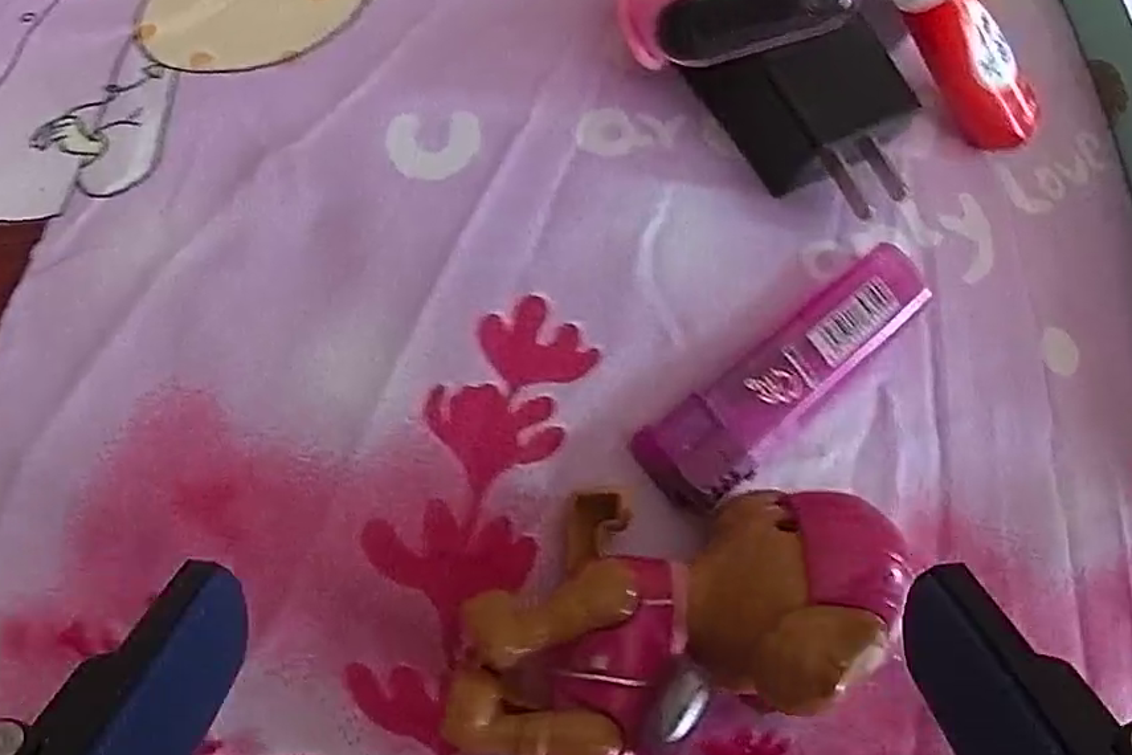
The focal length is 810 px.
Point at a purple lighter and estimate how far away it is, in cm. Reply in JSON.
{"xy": [702, 451], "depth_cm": 14.7}
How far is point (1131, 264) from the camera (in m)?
0.201
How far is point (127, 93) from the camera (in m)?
0.162
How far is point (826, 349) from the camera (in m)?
0.160
